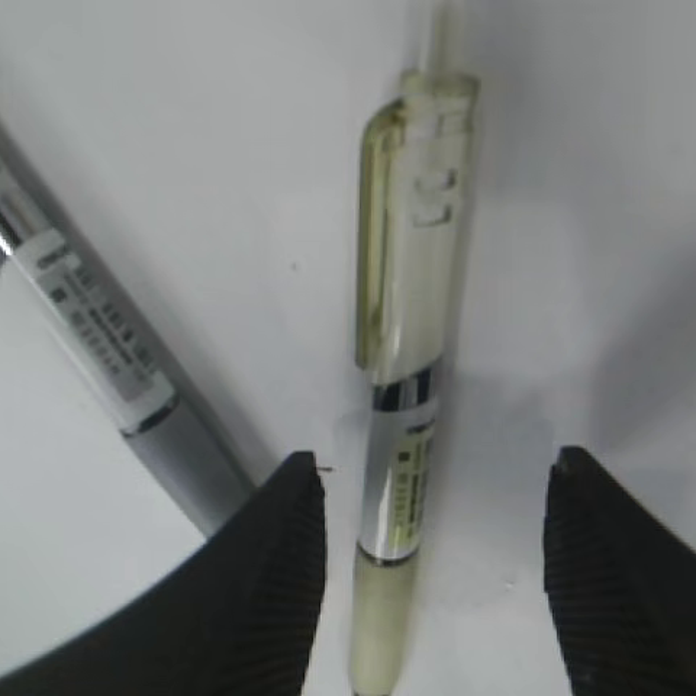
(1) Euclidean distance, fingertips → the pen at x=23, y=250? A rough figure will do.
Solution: Approx. 7 cm
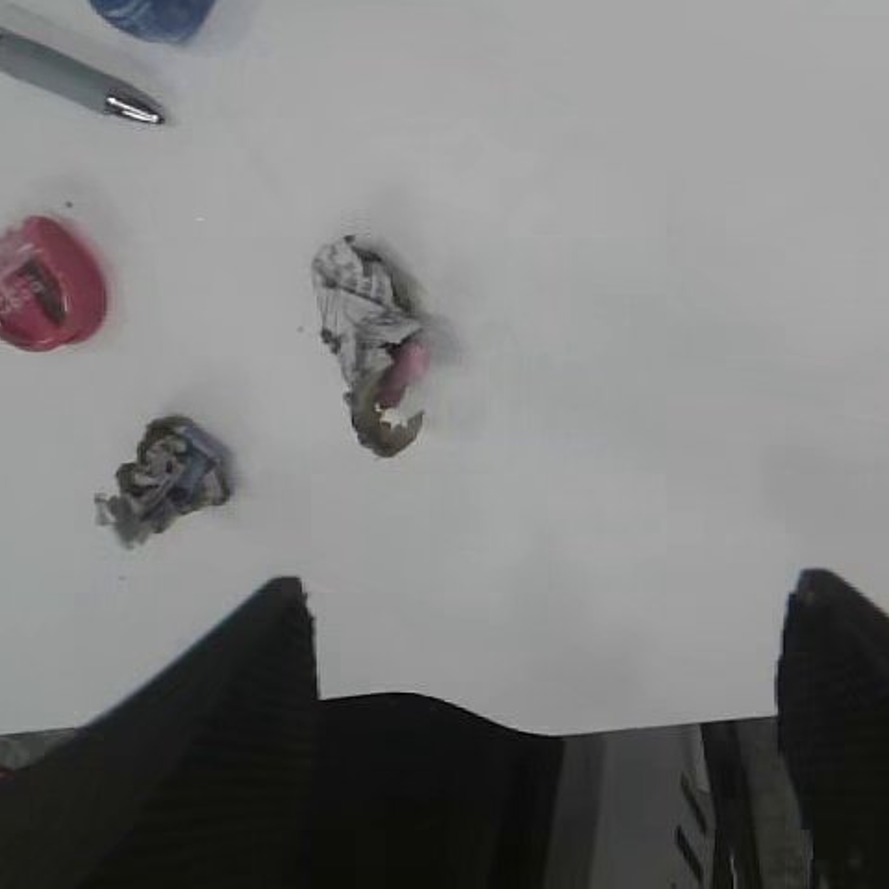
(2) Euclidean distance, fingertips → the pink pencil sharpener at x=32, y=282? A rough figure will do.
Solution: Approx. 25 cm
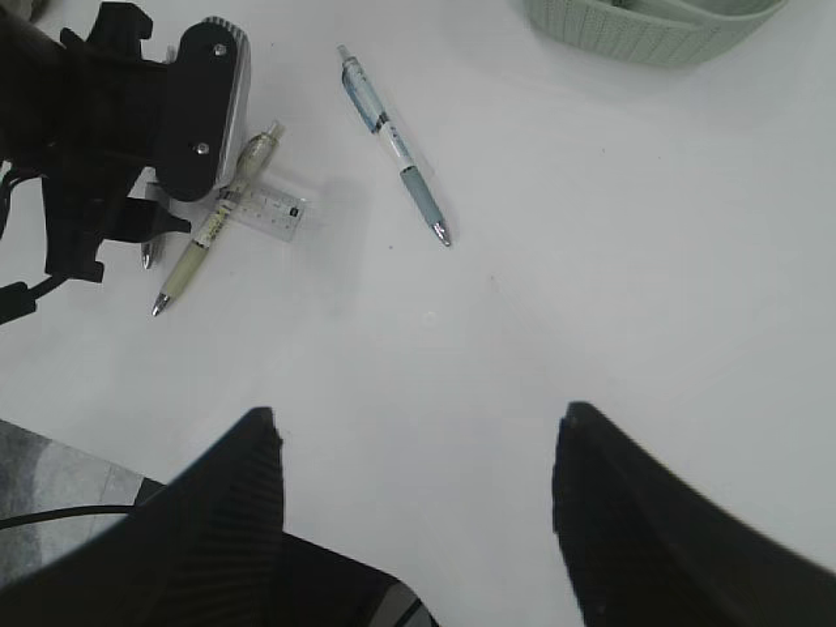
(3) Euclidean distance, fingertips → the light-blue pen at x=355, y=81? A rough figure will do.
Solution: Approx. 34 cm
